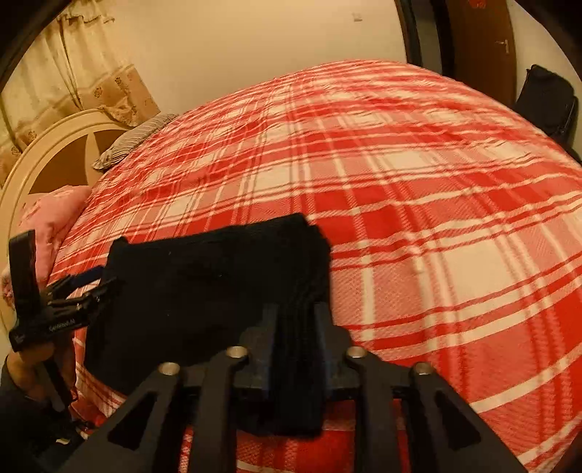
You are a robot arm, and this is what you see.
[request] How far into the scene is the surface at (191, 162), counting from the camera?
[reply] Roughly 42.8 cm.
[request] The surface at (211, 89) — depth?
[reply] Depth: 164.9 cm.
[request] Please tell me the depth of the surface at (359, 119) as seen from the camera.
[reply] 33.1 cm or so.
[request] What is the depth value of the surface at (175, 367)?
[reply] Approximately 6.5 cm.
